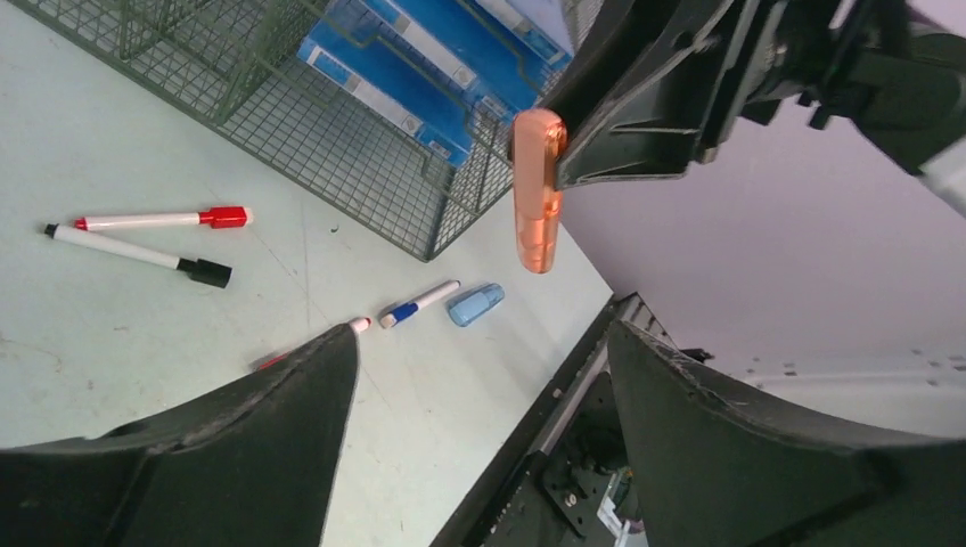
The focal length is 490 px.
<question>Robot self-check: advance 0.09 meters in gripper direction; still short of the blue highlighter? Yes or no?</question>
<answer>Yes</answer>
<question>How far does the hand need to go straight ahead to be even with the red-capped marker at (222, 217)? Use meters.</question>
<answer>0.187 meters</answer>
<question>Give me the side offset to the blue highlighter, measured from the fingertips. Use meters.</question>
<answer>Left 0.009 meters</answer>
<question>Operator check: the red-capped marker at (222, 217) left or right of TCP?</question>
<answer>Left</answer>
